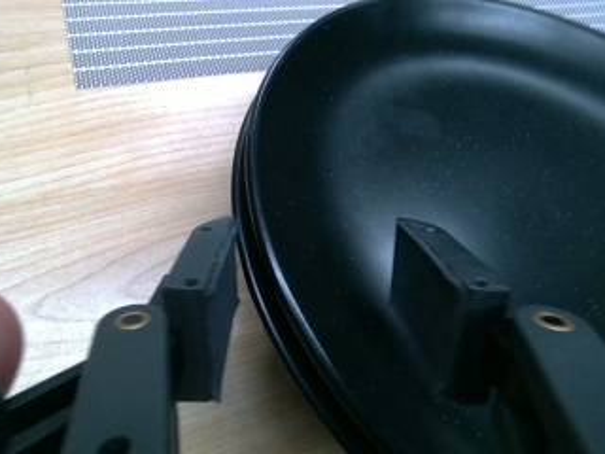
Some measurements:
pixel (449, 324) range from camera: 76 millimeters.
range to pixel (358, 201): 153 millimeters.
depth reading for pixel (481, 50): 200 millimeters.
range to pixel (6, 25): 187 millimeters.
